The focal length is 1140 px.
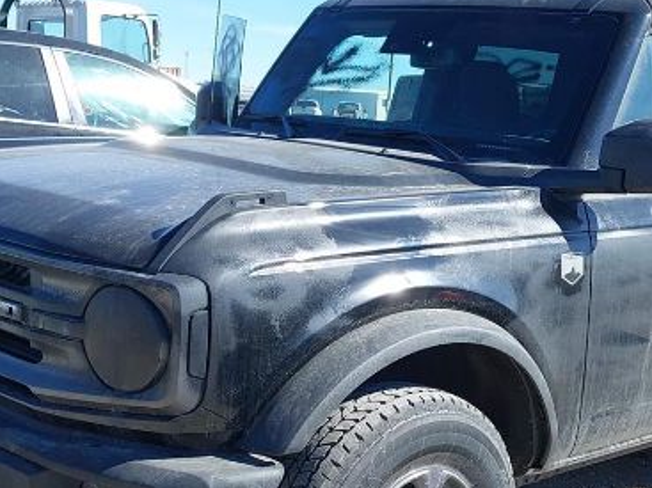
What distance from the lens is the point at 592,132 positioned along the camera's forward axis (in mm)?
3550

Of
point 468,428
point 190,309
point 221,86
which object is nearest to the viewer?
point 190,309

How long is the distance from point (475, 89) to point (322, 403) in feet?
5.17

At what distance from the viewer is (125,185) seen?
120 inches

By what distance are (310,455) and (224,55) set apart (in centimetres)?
254

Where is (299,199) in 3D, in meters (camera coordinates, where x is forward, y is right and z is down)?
(2.86, -0.07, -0.11)

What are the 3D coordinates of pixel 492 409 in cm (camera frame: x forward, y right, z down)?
(340, 50, 50)

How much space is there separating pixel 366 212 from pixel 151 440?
795 millimetres

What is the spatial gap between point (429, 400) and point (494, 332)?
30 centimetres

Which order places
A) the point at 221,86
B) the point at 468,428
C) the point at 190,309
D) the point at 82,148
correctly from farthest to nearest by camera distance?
the point at 221,86 > the point at 82,148 > the point at 468,428 > the point at 190,309

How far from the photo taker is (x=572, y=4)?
3.86 metres

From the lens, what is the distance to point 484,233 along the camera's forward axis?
3148 millimetres

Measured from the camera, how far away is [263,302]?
2645 mm

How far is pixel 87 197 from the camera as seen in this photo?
2942mm

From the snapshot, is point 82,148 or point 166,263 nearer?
point 166,263

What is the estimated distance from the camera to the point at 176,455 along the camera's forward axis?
8.55ft

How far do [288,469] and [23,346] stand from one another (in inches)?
29.0

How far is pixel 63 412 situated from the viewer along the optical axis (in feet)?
8.93

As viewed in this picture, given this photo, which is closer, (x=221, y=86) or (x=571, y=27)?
(x=571, y=27)

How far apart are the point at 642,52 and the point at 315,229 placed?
4.99ft

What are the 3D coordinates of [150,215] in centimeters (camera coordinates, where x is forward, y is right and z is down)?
(276, -42, -7)

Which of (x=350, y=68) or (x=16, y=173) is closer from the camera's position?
(x=16, y=173)

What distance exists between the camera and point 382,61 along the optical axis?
4.23 m
